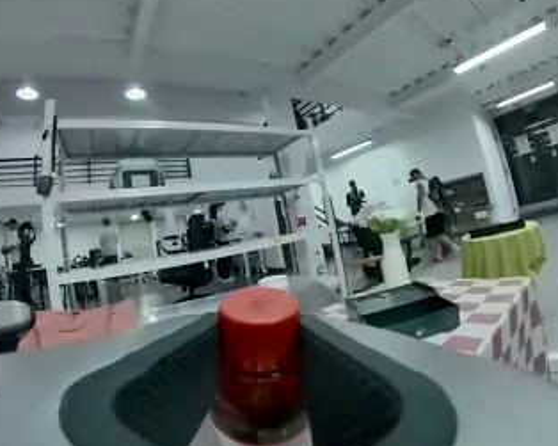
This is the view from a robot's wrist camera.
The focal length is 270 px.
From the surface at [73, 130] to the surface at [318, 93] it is 9.6 ft.
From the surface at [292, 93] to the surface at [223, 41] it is 3.6 ft.
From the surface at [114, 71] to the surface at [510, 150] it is 21.7 ft.
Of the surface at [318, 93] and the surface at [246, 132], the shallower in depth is the surface at [246, 132].
